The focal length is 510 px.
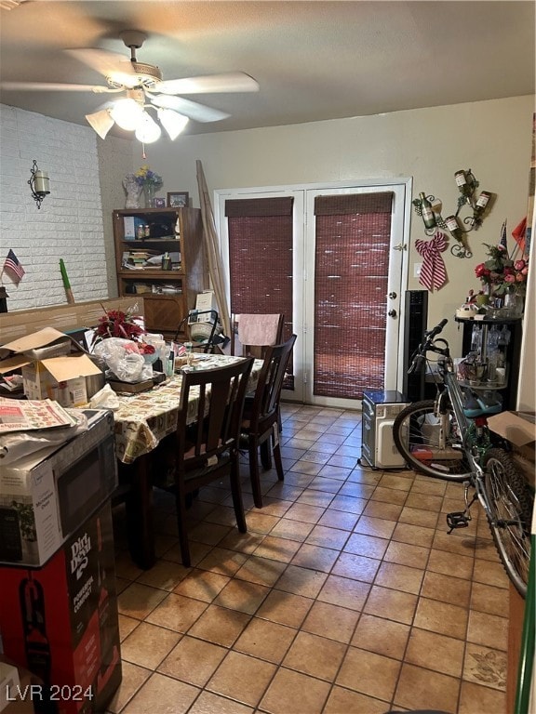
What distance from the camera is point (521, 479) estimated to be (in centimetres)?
193

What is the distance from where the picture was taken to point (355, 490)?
10.4 feet

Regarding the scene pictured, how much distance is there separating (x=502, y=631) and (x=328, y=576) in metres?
0.74

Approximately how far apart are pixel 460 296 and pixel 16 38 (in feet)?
11.2

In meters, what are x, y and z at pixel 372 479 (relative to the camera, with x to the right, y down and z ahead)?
(0.69, 0.81, 3.34)

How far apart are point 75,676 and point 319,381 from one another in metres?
3.64

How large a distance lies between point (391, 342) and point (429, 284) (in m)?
0.61

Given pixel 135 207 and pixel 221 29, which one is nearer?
pixel 221 29

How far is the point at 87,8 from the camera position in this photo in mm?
2213

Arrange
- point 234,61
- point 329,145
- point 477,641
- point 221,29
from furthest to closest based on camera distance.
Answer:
point 329,145 > point 234,61 > point 221,29 > point 477,641

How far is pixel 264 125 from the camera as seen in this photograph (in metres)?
4.41

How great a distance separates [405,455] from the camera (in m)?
3.29

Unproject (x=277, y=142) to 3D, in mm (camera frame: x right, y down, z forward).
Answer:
(87, -1905, 4500)

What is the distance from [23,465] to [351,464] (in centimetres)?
268

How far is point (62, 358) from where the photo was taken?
2.30m

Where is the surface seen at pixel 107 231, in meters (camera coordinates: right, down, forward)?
(-1.54, -1.21, 4.88)

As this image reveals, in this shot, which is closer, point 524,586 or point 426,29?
point 524,586

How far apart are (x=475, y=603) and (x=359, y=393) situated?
104 inches

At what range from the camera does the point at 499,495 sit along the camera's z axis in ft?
7.50

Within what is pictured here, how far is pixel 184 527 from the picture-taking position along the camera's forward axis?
2.41m

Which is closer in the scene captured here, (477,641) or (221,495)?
(477,641)

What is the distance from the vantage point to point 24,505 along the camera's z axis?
1.20m

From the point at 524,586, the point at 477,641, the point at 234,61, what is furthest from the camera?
the point at 234,61
